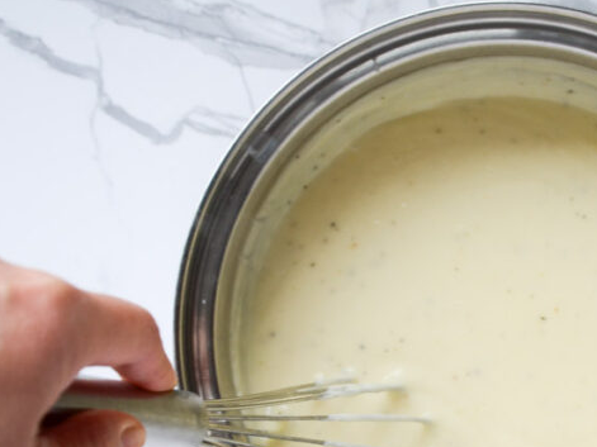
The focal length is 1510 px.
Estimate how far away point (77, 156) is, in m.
0.513
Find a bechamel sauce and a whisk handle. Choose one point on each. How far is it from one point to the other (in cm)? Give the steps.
Bechamel sauce: at (524, 334), depth ≈ 48.1 cm
Whisk handle: at (145, 405), depth ≈ 38.8 cm
Gap across the image ≈ 10.2 cm
Depth gap = 48.1 - 38.8 = 9.3 cm
Straight-line distance = sqrt(gap across the image^2 + depth gap^2) = sqrt(10.2^2 + 9.3^2) = 13.8 cm
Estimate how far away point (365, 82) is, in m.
0.468
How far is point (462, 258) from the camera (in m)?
0.483
